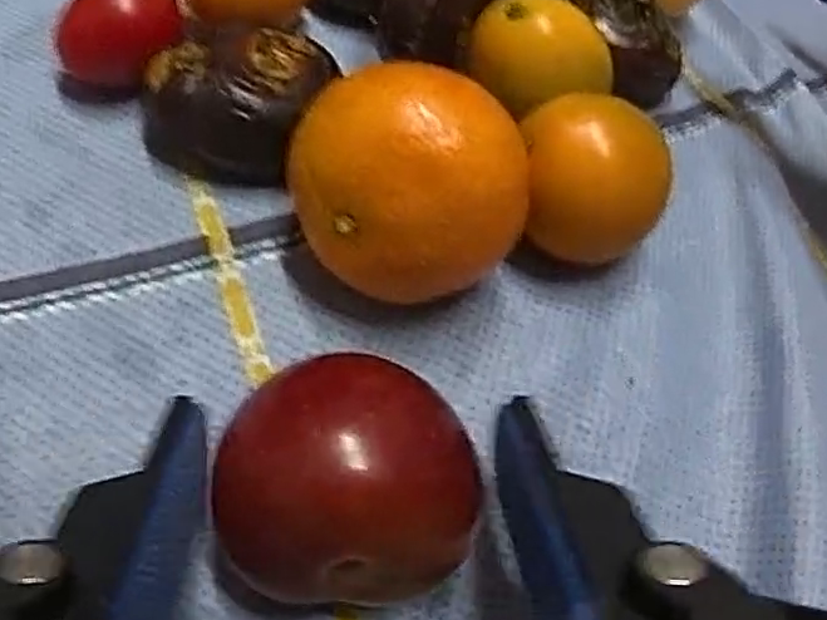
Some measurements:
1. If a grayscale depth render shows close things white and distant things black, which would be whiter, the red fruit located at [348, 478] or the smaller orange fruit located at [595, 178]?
the red fruit
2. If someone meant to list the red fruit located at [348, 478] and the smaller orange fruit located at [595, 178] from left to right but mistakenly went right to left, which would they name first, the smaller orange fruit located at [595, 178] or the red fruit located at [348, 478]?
the smaller orange fruit
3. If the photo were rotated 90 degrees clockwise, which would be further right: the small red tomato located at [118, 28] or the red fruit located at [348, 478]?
the small red tomato
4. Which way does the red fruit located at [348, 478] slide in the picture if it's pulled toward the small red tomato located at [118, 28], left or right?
left
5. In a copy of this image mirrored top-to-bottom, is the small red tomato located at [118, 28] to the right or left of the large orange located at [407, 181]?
left
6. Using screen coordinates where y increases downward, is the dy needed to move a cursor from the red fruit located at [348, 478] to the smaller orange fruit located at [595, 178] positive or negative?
negative
